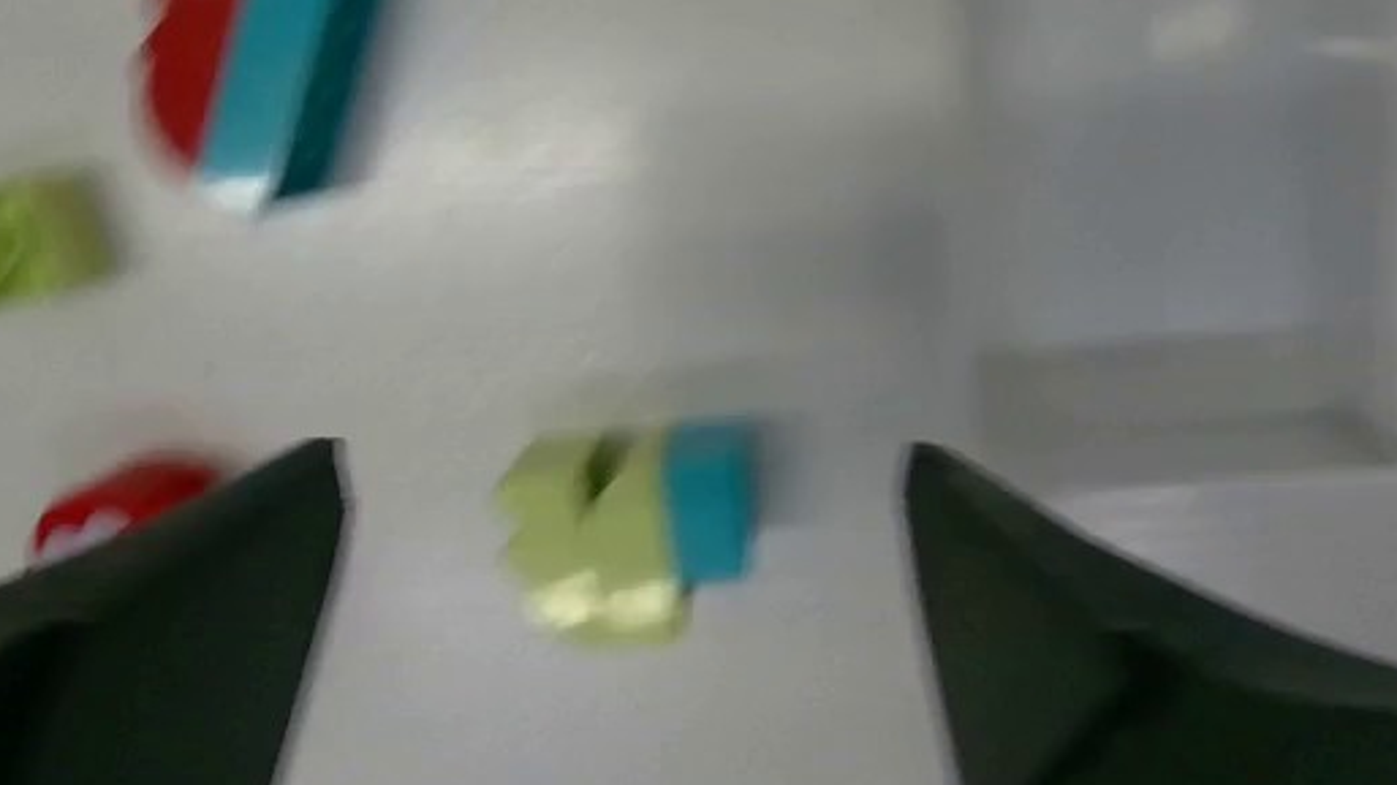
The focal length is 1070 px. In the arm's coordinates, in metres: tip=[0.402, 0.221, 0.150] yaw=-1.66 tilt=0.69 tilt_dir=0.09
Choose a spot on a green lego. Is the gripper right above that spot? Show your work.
Green lego: at (25, 237)
Where the gripper would land: (718, 311)
Error right in the image ≈ -0.174 m
Error up in the image ≈ 0.020 m
Image right, in the arm's axes = (cos(yaw), sin(yaw)) = (cos(-1.66), sin(-1.66)) = (-0.089, -0.996)
Image up, in the arm's axes = (-sin(yaw), cos(yaw)) = (0.996, -0.089)
Move = error right · image right + error up · image up = -0.174 · (-0.089, -0.996) + 0.020 · (0.996, -0.089) = (0.035, 0.172) m
Target = tip + move = (0.402, 0.221) + (0.035, 0.172) = (0.437, 0.393) m
Distance to move = √(0.035² + 0.172²) = 0.176 m
Lined up (within 0.02 m)? 0.176 ≥ 0.02, so no
